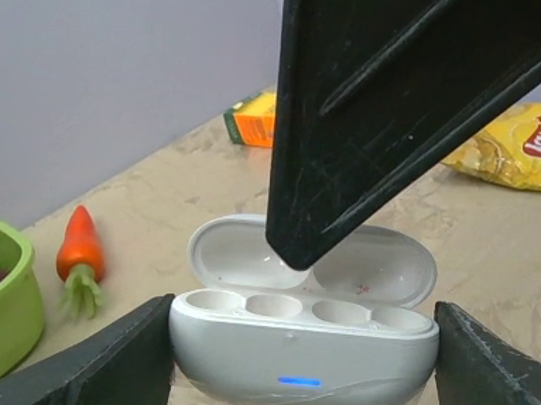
**Question:** Depth estimate for the spot at x=19, y=122, please. Answer in a sentence.
**Answer:** I'd estimate 69.6 cm.

**Question:** Tell me the distance from the viewpoint to the spot at x=68, y=302. Tell me briefly.
**Answer:** Estimated at 52.2 cm.

**Question:** Estimate the distance that separates the spot at x=420, y=335 and the spot at x=19, y=122. Tell me briefly.
**Answer:** ~67.2 cm

**Question:** What's the depth of the spot at x=343, y=336 in this frame? Answer in a sentence.
**Answer:** It's about 12.3 cm away.

**Question:** In terms of distance to the camera, which is greater: the spot at x=297, y=43 or the spot at x=64, y=154? Answer in a sentence.
**Answer:** The spot at x=64, y=154 is the more distant one.

**Question:** From this vantage point, how far off is the spot at x=420, y=335? Tell me briefly.
**Answer:** Roughly 12.5 cm.

**Question:** What distance separates the spot at x=240, y=227 from the camera? Tell me briefly.
**Answer:** Maybe 14.8 cm.

**Question:** So how far is the spot at x=343, y=336 from the spot at x=297, y=43? Tell me briefly.
**Answer:** Just about 6.5 cm.

